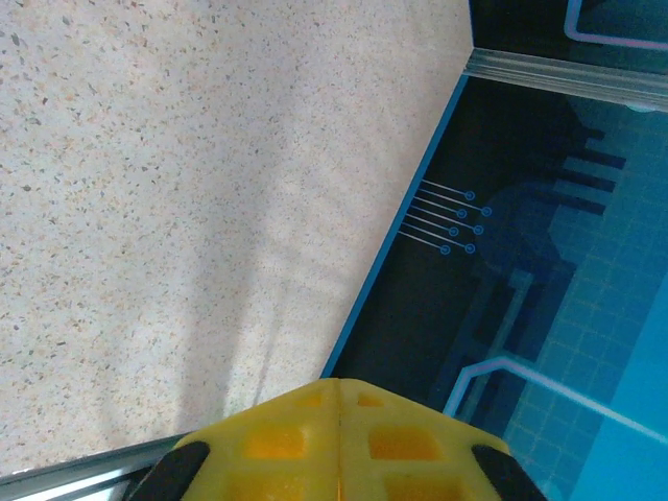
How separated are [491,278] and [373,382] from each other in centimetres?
28.1

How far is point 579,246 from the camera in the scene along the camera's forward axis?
0.662 m

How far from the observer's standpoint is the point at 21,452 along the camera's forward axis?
0.277 metres

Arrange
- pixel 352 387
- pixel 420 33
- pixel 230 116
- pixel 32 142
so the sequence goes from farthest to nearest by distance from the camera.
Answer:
pixel 420 33 → pixel 230 116 → pixel 32 142 → pixel 352 387

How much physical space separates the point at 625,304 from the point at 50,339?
728 millimetres

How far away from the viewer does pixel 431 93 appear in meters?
0.651

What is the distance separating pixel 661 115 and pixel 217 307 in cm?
75.2

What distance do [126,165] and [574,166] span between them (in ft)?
2.302

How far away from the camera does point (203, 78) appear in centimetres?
28.9

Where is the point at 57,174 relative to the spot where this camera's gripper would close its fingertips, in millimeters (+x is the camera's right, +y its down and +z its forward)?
(-160, -78, 139)

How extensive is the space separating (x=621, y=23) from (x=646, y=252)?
34.4 cm

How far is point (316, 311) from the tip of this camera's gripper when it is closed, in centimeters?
50.2

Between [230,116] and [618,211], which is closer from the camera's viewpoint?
[230,116]

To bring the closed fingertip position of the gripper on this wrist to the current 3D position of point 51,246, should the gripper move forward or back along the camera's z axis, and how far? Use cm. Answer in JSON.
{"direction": "forward", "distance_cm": 15.1}

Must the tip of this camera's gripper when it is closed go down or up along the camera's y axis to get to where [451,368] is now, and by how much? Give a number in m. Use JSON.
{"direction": "down", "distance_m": 0.170}

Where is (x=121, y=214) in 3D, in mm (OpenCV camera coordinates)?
(-144, -24, 275)

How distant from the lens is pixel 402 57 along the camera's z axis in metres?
0.526

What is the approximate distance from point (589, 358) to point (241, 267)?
1.807 ft

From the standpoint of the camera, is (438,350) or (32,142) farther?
(438,350)

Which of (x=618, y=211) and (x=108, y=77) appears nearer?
(x=108, y=77)

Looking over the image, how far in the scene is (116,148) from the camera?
0.255 metres

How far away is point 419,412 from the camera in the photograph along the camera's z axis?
0.073m

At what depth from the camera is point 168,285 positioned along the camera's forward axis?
0.334 m

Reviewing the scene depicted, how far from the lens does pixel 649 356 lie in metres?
0.591

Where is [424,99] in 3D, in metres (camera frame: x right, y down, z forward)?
(0.142, -0.236, 0.636)

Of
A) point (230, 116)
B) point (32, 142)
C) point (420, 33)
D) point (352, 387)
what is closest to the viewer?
point (352, 387)

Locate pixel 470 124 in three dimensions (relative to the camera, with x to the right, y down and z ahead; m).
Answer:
(0.264, -0.242, 0.784)
